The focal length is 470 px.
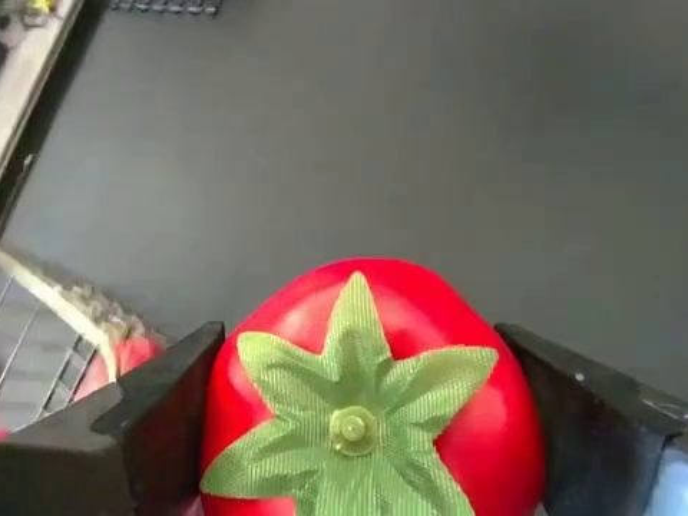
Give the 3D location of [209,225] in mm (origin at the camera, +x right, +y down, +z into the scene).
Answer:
(-107, -26, 366)

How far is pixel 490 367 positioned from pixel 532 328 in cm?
19.8

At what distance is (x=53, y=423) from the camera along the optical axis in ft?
0.19

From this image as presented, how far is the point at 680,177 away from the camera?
10.04 inches

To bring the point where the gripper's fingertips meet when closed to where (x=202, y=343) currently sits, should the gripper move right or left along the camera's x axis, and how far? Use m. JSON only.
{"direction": "left", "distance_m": 0.033}

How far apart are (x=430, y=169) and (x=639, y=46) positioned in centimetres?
13.6

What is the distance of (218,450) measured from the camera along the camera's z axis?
3.13 inches

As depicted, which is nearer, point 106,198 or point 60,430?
point 60,430

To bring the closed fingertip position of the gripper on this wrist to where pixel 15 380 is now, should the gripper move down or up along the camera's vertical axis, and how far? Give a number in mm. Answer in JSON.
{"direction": "down", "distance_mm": 95}

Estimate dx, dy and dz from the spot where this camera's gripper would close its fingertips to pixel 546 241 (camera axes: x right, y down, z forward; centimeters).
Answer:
(11.0, -2.9, 15.9)

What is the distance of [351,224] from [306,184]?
50mm

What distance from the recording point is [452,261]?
28.6 cm

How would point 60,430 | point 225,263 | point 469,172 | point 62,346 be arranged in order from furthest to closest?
point 62,346
point 225,263
point 469,172
point 60,430

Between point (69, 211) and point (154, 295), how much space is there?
0.15m

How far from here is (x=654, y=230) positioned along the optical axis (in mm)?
252

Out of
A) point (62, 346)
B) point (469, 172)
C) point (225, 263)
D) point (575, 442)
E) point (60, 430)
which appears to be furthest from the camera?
point (62, 346)

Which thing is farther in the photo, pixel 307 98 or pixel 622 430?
pixel 307 98

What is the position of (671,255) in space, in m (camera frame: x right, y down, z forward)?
(0.169, -0.001, 0.247)

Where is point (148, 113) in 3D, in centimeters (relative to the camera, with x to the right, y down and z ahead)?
(-18.6, -13.6, 42.9)

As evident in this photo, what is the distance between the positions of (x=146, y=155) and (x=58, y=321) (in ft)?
0.57

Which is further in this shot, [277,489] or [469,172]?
[469,172]

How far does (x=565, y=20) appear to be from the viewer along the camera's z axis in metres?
0.30

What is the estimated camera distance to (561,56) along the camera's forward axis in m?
0.29

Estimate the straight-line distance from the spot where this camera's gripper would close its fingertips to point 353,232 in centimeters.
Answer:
20.9

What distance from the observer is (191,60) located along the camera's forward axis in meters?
0.42

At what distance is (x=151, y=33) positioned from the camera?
17.99 inches
